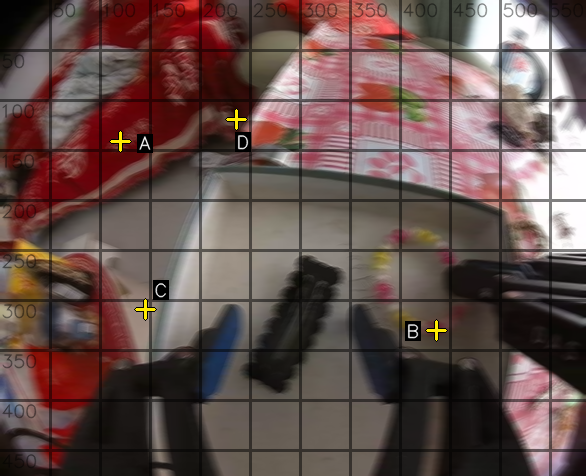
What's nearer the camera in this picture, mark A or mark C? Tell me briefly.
Mark C sits closer.
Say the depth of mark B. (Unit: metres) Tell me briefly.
About 0.113 metres.
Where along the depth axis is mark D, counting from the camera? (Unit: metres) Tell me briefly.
0.729 metres or so.
